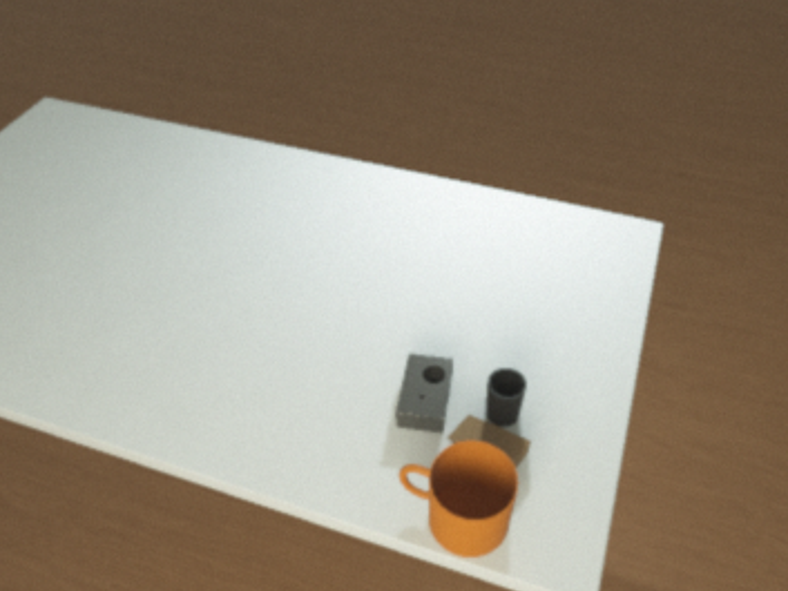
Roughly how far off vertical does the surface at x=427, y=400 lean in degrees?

90 deg

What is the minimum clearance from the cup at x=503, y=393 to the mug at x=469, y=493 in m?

0.083 m

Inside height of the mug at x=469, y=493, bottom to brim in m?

0.093 m

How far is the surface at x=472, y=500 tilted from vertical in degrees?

90 deg

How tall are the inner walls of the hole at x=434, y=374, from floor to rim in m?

0.032 m

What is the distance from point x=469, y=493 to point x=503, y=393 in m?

0.146 m

